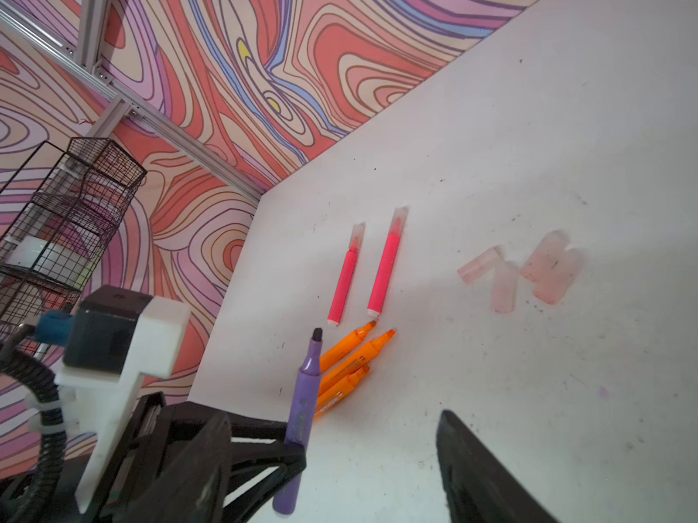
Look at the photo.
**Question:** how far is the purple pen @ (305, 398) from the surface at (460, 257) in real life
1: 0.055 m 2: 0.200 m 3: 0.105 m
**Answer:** 2: 0.200 m

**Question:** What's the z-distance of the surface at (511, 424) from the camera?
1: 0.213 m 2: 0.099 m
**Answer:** 1: 0.213 m

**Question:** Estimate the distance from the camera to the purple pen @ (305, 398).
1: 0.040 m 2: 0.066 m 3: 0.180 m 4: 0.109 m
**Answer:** 3: 0.180 m

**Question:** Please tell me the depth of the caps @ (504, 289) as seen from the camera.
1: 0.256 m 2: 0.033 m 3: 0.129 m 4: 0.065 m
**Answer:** 1: 0.256 m

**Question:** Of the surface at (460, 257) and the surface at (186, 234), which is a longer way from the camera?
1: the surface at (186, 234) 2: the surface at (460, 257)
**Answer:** 1: the surface at (186, 234)

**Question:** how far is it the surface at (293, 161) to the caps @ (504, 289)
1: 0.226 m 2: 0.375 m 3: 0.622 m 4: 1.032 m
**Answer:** 3: 0.622 m

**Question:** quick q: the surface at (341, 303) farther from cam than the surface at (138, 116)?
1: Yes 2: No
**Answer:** 2: No

